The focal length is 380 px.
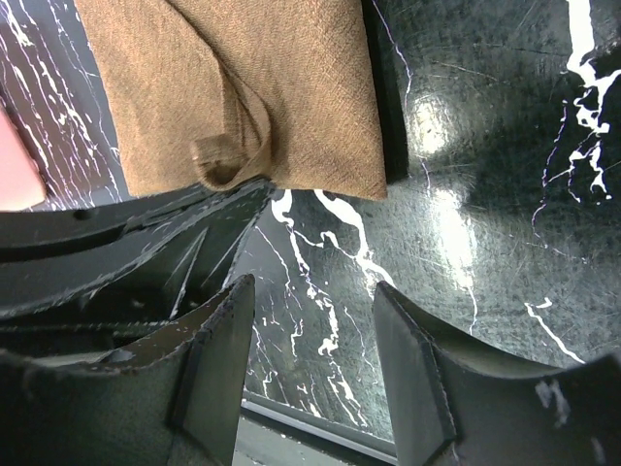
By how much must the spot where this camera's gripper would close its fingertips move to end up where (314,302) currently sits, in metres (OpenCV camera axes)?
(0.002, 0.024, 0.104)

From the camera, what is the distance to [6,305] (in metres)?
0.123

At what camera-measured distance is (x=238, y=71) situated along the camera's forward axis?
19.7cm

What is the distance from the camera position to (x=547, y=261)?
152 mm

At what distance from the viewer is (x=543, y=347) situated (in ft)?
0.549

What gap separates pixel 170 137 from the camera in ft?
0.811

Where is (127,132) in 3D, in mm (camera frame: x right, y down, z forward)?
(-134, -75, 271)

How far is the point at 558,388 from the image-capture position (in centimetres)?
4.1

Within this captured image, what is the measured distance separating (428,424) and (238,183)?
0.126 m

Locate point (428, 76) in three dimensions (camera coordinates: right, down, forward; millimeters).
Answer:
(45, -64, 150)

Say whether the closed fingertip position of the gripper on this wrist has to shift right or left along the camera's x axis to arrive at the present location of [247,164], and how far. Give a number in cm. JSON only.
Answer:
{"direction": "left", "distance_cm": 2.8}

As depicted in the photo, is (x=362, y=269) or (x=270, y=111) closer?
(x=270, y=111)

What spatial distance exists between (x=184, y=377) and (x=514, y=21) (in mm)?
146

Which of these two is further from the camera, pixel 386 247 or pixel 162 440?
pixel 386 247

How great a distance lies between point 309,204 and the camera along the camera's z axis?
0.219 metres

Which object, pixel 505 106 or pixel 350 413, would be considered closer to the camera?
pixel 505 106

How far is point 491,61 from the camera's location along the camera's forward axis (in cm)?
13.5

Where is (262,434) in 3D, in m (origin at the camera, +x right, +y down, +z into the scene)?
(-0.054, 0.206, 0.394)

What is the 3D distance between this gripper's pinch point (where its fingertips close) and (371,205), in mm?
64

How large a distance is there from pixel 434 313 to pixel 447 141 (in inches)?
3.51

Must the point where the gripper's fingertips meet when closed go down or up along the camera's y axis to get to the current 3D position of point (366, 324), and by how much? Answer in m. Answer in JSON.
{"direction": "down", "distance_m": 0.034}

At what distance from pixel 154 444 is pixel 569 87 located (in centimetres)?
15.3

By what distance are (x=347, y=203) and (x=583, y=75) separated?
11.2 centimetres

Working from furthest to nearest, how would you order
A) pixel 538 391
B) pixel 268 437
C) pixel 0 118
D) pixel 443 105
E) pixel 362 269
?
1. pixel 0 118
2. pixel 268 437
3. pixel 362 269
4. pixel 443 105
5. pixel 538 391

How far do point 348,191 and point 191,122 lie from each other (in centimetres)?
11.7

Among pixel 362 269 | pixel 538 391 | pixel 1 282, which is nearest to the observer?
pixel 538 391

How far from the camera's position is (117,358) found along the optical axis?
7.2 cm
